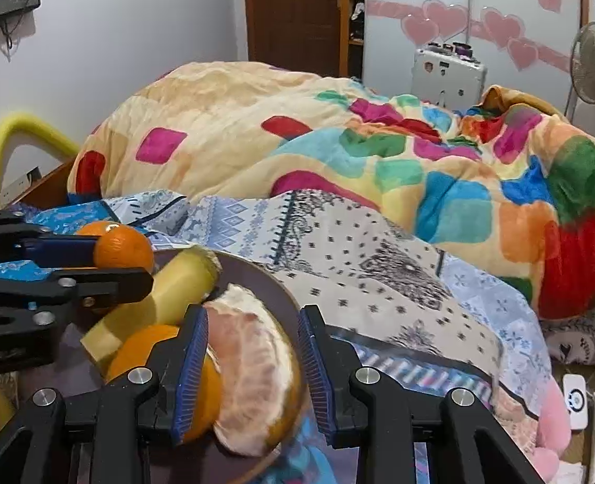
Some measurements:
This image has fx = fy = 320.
Operator: how far the spot at pixel (155, 338) from the spot at pixel (385, 170)
(Unit: mm)
Robot: 425 millimetres
Operator: What's the camera depth reading for the spot at pixel (226, 293)? (Unit: mm)
Robot: 218 millimetres
Operator: Depth estimate for the spot at pixel (132, 165), please. (Unit: mm)
Robot: 523 millimetres
Operator: At what distance from the camera does the spot at pixel (385, 170) appear? (Unit: mm)
Robot: 475 millimetres
Operator: Nearer to camera: the spot at pixel (484, 193), or the spot at pixel (155, 338)?
Robot: the spot at pixel (155, 338)
